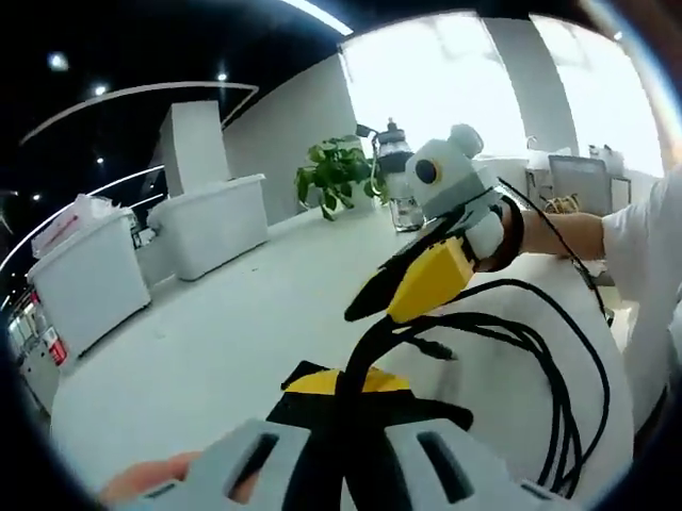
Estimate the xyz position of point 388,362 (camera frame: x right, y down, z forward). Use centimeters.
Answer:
(3.1, 8.3, 16.8)

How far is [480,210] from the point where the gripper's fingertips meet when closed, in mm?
125

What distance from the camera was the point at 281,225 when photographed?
108.2cm

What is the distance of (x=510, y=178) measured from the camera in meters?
1.52

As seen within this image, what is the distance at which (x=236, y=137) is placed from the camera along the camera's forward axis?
329.1cm

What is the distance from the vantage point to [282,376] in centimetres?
17.5

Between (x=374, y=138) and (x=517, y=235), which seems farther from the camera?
(x=374, y=138)

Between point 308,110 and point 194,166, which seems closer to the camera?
point 194,166

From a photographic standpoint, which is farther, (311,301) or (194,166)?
(194,166)

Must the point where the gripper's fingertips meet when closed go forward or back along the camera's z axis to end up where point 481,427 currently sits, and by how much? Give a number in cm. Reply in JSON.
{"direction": "back", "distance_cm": 3.5}

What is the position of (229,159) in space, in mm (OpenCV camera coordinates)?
(-2290, -1920, 3549)

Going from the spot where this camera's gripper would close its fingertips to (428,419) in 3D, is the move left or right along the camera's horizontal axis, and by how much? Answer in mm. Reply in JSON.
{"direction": "right", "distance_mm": 28}

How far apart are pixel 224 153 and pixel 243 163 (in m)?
1.08

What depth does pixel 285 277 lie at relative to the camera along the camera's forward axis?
0.40m

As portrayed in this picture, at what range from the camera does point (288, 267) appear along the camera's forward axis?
0.45 metres

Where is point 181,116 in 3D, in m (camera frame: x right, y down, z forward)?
(-2.072, -1.766, 1.754)

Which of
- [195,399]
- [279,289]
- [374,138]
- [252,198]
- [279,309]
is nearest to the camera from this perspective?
[195,399]

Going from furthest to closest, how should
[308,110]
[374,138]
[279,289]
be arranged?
[308,110] → [374,138] → [279,289]

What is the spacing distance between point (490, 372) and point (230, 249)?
2.276 feet

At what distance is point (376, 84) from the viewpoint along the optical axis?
1880 mm

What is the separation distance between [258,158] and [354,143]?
121.27 inches

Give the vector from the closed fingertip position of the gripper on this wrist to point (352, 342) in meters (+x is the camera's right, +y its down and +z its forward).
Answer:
(0.005, 0.027, 0.078)

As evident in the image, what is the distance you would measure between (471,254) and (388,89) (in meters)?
2.51

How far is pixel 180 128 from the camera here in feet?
5.87

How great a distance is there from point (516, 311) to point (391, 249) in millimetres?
261

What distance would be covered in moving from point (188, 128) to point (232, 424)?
3.11 meters

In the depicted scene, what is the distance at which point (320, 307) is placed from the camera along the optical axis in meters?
0.28
